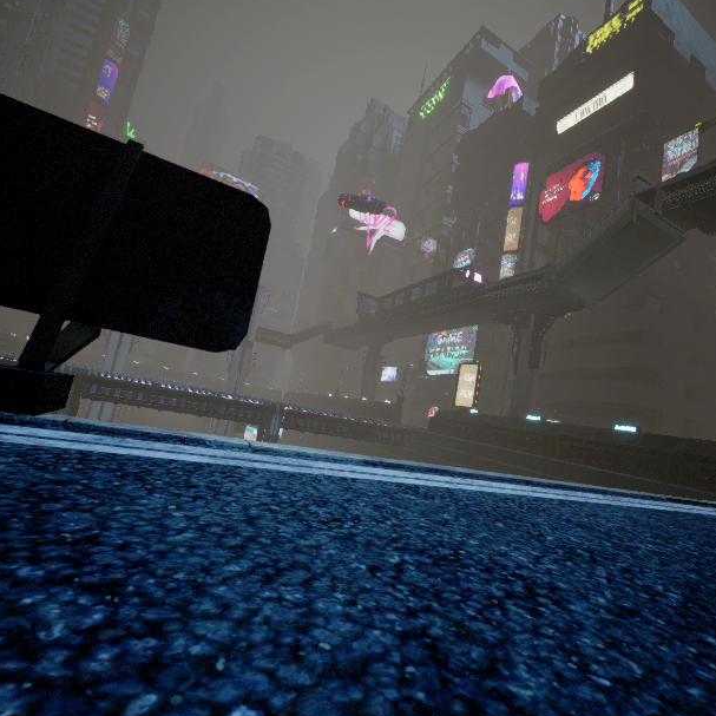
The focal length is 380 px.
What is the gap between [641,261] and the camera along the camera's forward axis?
24.7 meters

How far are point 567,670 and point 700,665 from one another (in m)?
0.40

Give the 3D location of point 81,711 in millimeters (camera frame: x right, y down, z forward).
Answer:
(-352, 452, 476)

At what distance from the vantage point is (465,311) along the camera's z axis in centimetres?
3455

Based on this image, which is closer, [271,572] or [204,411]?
[271,572]

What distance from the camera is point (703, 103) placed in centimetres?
3841

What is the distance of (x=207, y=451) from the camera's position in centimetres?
249

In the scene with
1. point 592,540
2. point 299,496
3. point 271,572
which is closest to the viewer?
point 271,572

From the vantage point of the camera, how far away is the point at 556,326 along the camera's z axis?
118ft

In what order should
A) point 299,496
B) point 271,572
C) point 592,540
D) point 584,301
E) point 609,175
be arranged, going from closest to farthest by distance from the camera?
1. point 271,572
2. point 299,496
3. point 592,540
4. point 584,301
5. point 609,175

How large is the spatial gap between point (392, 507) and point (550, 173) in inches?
1907

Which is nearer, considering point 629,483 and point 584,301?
point 629,483

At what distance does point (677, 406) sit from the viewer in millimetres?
31181

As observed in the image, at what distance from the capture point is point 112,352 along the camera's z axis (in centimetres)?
4438

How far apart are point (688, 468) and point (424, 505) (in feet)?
68.4

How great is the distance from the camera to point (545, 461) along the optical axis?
73.0 feet

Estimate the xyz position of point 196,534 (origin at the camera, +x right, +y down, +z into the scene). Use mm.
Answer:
(-472, 518, 1097)

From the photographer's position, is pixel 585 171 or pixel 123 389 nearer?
pixel 123 389

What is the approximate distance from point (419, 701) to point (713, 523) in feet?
15.5

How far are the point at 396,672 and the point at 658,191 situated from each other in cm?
2680

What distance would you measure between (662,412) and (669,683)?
3793 centimetres

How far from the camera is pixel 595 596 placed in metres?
1.20

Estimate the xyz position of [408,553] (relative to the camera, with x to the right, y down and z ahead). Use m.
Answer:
(0.17, 0.66, 1.27)
